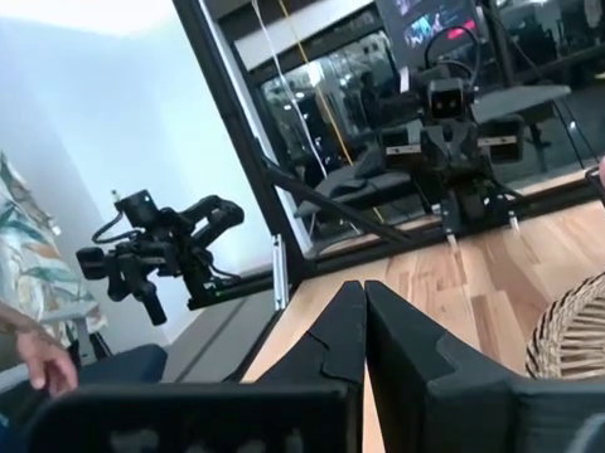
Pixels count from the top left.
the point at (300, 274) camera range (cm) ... 82.8
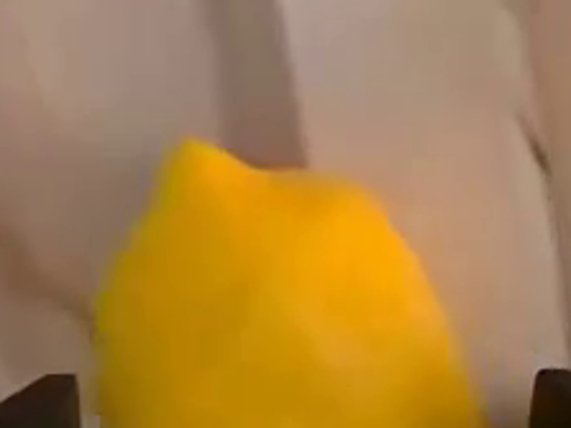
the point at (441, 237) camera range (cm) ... 13.1
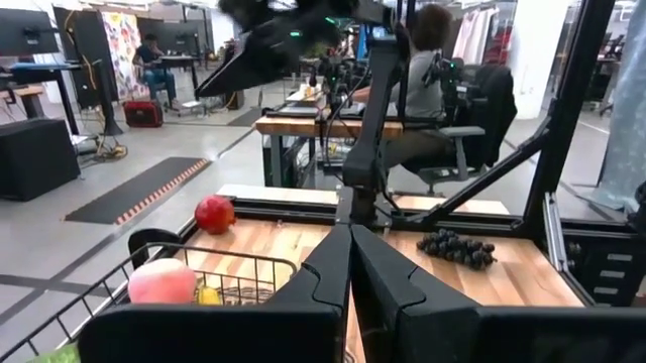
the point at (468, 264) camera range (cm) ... 61.0
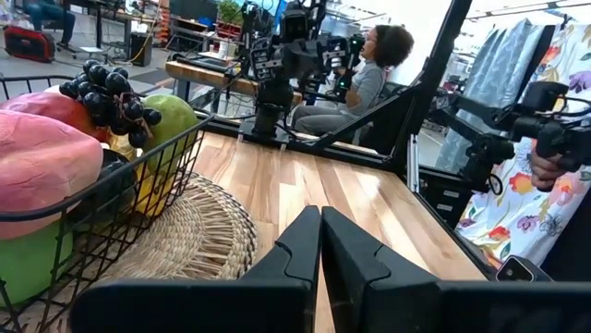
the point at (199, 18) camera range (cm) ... 477.5
